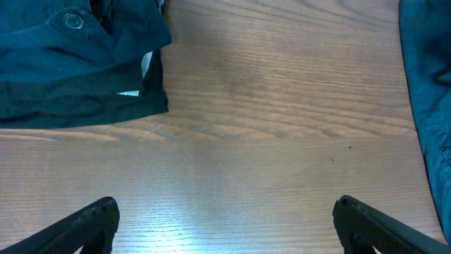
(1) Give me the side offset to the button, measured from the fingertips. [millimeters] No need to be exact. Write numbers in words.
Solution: Left: one hundred forty-eight millimetres.
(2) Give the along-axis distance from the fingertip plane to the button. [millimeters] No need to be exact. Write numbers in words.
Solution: One hundred seventy-one millimetres.
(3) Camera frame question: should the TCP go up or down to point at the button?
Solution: Up.
